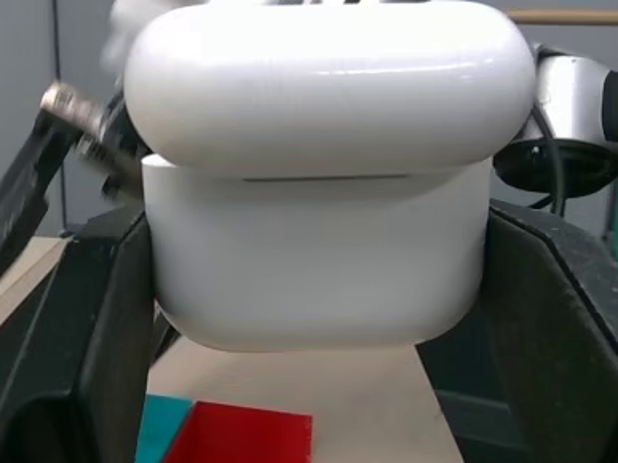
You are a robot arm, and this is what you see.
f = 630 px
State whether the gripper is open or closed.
The gripper's jaws are open, spread apart on either side of the white object.
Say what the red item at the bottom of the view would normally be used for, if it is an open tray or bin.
If it is an open tray or bin, it would normally be used to hold or sort small items.
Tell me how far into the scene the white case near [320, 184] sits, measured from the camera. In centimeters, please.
8.5 cm
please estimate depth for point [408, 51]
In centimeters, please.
7.3 cm
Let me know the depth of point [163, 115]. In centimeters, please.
7.4 cm
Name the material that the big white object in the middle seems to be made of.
Smooth, glossy plastic
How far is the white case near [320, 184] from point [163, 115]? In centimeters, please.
2.3 cm
